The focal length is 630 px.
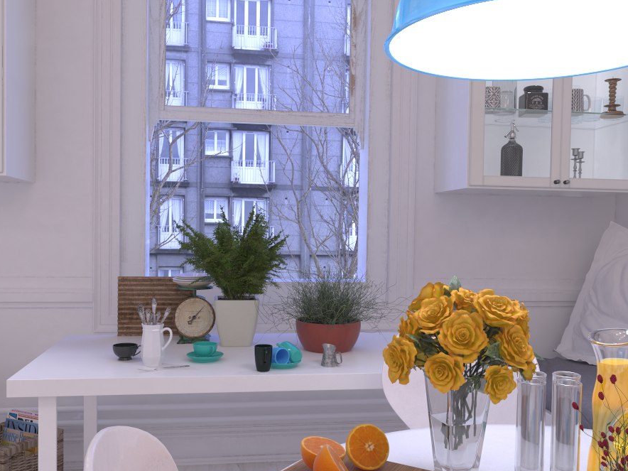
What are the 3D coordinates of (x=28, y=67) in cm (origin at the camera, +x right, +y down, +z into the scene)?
(-118, -70, 262)

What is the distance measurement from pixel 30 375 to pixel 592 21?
172cm

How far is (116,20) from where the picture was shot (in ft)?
9.06

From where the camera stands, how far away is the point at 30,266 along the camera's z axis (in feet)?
8.92

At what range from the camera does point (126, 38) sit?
9.20 ft

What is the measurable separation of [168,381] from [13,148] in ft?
3.96

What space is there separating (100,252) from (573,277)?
225cm

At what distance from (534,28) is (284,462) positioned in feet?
6.98

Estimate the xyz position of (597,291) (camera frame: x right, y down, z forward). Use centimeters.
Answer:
(129, 26, 288)

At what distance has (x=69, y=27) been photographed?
2731mm

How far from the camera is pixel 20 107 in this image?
250 centimetres

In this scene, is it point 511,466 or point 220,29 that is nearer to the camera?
point 511,466

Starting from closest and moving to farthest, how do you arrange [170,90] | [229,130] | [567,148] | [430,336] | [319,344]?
[430,336]
[319,344]
[567,148]
[170,90]
[229,130]

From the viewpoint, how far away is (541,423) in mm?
1014

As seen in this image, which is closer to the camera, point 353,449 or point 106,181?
point 353,449

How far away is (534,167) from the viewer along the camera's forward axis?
2655 mm

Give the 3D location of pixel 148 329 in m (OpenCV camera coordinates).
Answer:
(-0.51, 0.29, 1.95)

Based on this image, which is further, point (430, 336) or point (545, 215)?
point (545, 215)

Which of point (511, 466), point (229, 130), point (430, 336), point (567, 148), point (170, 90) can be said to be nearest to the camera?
point (430, 336)

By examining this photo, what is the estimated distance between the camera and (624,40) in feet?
4.36

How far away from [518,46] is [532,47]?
30 millimetres

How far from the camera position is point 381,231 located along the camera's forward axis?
300 centimetres

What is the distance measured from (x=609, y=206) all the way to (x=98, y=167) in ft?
8.03
